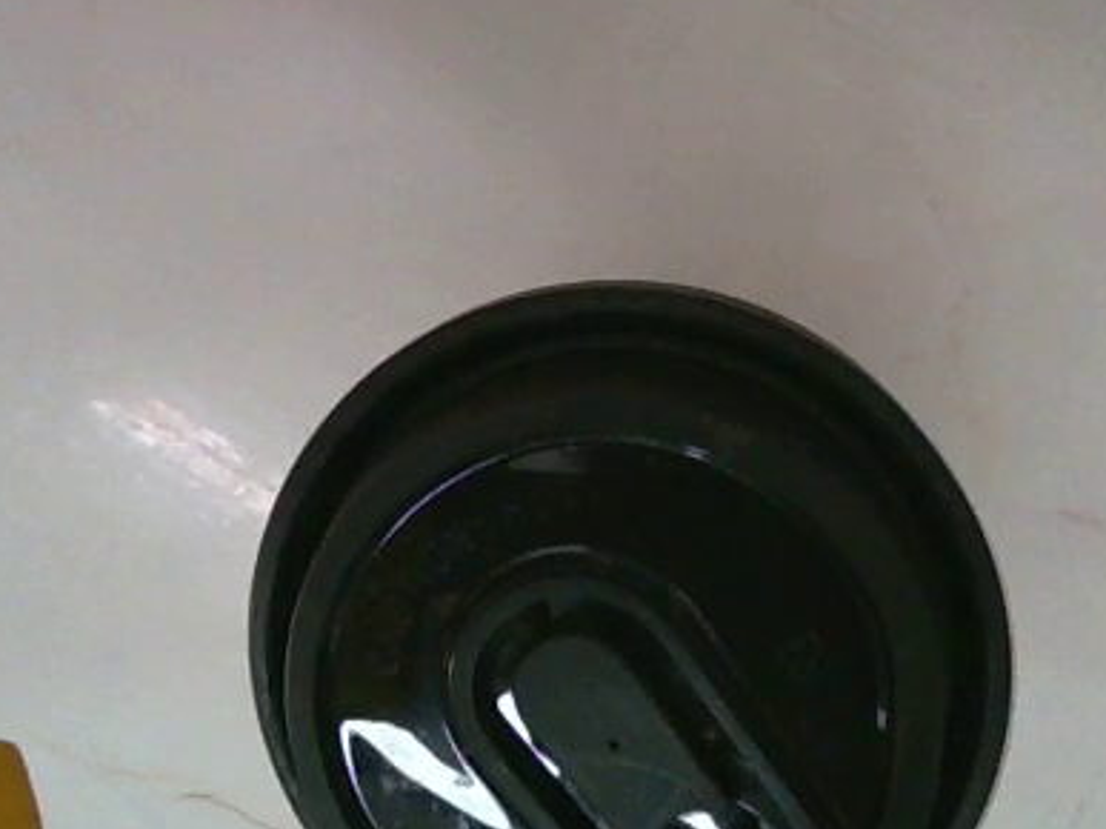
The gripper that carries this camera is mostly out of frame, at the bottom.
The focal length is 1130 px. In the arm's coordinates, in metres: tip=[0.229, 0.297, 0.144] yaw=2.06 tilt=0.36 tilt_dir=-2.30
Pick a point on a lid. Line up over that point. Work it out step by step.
Lid: at (630, 630)
Going straight down, the gripper lands at: (613, 702)
Offset right in the picture ≈ 0.002 m
Offset up in the picture ≈ 0.007 m
Picture right, in the arm's axes = (cos(yaw), sin(yaw)) = (cos(2.06), sin(2.06)) = (-0.470, 0.883)
Picture up, in the arm's axes = (-sin(yaw), cos(yaw)) = (-0.883, -0.470)
Move = offset right × picture right + offset up × picture up = 0.002 × (-0.470, 0.883) + 0.007 × (-0.883, -0.470) = (-0.007, -0.002) m
Goal = tip + move = (0.229, 0.297) + (-0.007, -0.002) = (0.222, 0.295) m
Distance to move = √((-0.007)² + (-0.002)²) = 0.007 m
Lined up already (within 0.02 m)? 0.007 < 0.02, so yes
